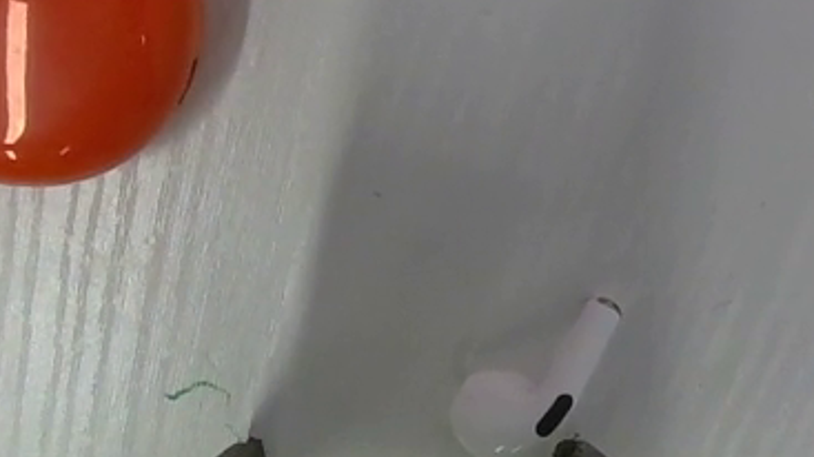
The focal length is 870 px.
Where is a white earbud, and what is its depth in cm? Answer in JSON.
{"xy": [506, 418], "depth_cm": 14.6}
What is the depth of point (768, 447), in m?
0.152
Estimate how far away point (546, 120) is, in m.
0.131
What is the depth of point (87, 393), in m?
0.147
